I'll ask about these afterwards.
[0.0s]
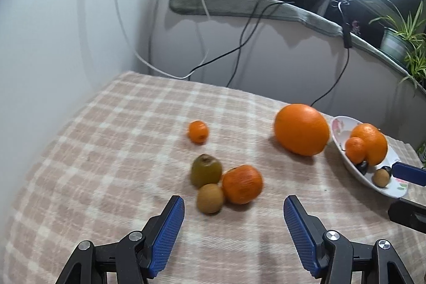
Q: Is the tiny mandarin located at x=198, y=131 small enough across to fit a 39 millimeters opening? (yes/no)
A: Yes.
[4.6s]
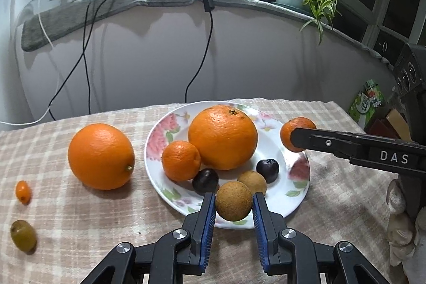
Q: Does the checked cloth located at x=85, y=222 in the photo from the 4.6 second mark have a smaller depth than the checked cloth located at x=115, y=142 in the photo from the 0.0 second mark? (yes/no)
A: Yes.
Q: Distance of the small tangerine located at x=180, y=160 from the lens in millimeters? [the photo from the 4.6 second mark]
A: 154 millimeters.
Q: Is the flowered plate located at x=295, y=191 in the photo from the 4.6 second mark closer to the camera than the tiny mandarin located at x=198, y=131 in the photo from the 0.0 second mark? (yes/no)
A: Yes.
